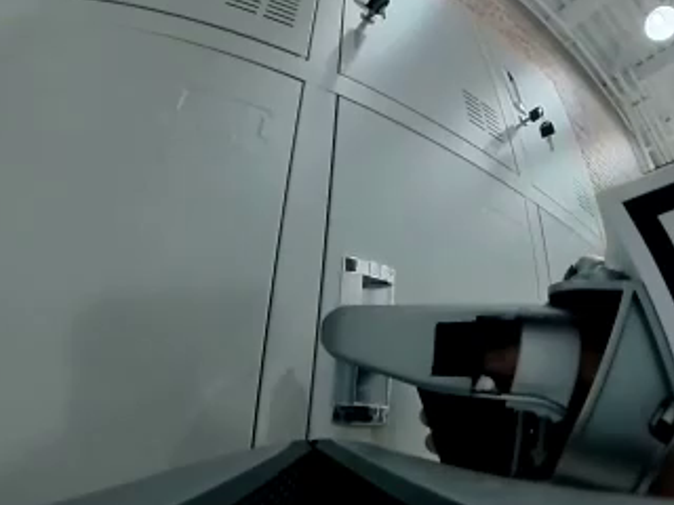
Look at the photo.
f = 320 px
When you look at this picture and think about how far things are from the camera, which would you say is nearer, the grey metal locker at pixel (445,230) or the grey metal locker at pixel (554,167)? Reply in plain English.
Of the grey metal locker at pixel (445,230) and the grey metal locker at pixel (554,167), the shallower in depth is the grey metal locker at pixel (445,230).
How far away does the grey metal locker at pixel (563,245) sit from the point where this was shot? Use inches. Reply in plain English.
The grey metal locker at pixel (563,245) is at a depth of 13.9 inches.
